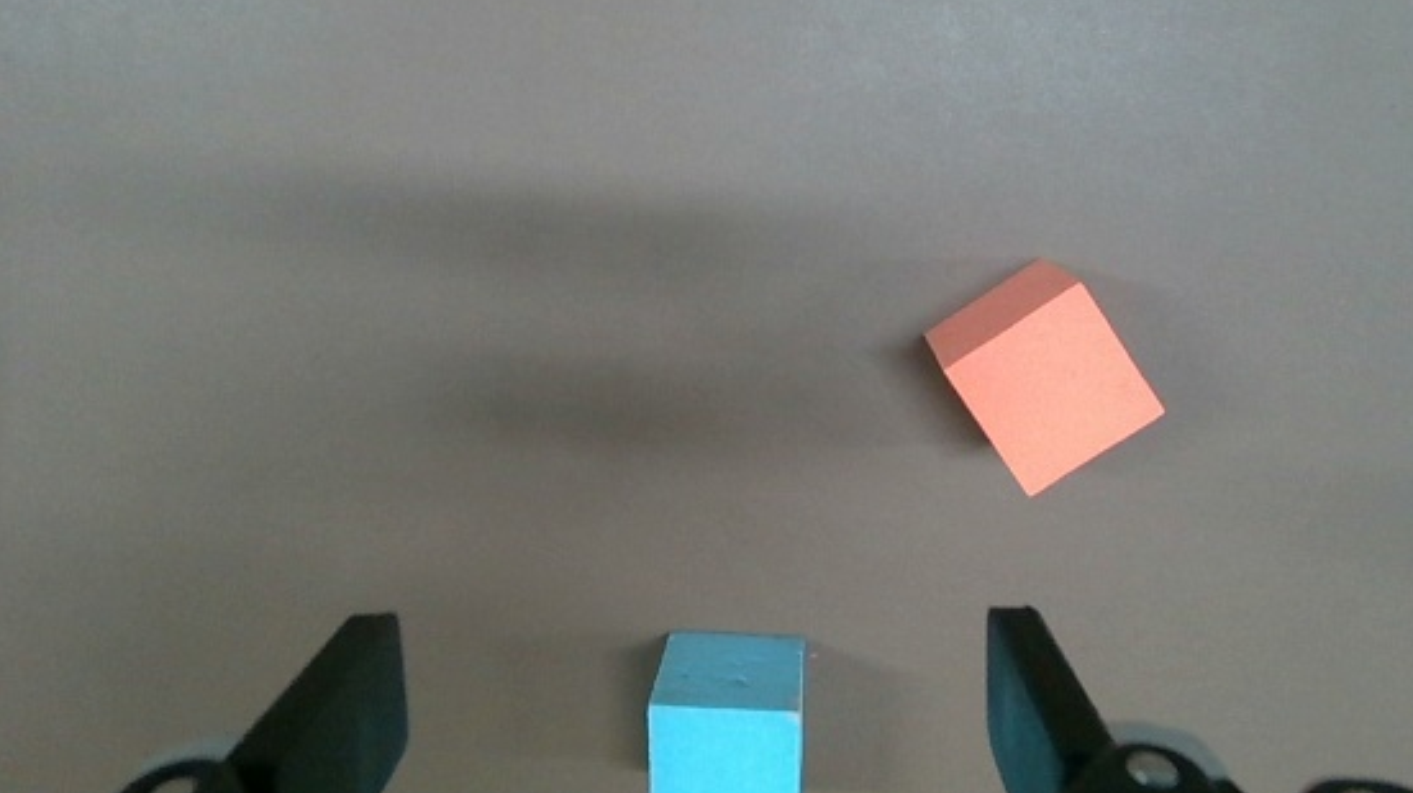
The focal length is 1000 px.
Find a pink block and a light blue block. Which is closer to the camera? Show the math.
Pink block: pixel (1032, 358), depth: about 36.1 cm
Light blue block: pixel (724, 707), depth: about 39.7 cm
Compare the depths: 36.1 < 39.7
Answer: pink block
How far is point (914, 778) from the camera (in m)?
0.46
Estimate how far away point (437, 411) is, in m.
0.44
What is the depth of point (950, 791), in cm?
45.6
